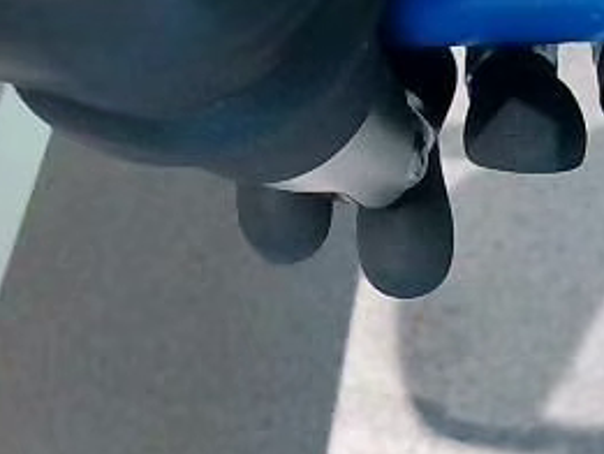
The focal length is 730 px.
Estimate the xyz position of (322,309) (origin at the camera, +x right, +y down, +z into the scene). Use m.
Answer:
(0.015, 0.054, 0.486)

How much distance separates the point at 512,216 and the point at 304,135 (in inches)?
14.93

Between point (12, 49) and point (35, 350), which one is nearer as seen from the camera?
point (12, 49)

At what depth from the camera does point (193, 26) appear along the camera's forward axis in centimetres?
6.4

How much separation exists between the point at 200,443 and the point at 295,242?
388 millimetres

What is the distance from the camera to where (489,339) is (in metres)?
0.43

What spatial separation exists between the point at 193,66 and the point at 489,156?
0.08 meters

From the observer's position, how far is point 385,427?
0.45m

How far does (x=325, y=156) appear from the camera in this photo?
95mm

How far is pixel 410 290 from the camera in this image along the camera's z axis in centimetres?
13.2

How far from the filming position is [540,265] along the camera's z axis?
429 mm

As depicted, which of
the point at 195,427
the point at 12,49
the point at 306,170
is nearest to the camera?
the point at 12,49

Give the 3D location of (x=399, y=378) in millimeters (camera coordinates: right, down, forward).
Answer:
(61, 94, 452)

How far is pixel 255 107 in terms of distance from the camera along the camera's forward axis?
0.265ft

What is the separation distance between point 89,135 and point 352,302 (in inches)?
15.77

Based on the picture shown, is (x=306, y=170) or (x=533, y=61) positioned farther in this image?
(x=533, y=61)

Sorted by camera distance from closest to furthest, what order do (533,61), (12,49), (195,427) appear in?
(12,49)
(533,61)
(195,427)

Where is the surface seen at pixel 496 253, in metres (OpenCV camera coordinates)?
(0.122, 0.017, 0.444)

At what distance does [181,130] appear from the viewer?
0.08 m

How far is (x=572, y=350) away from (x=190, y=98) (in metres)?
0.38

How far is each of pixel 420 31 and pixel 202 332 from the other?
0.45 m

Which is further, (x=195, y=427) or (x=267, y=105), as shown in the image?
(x=195, y=427)

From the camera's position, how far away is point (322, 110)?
8.7cm
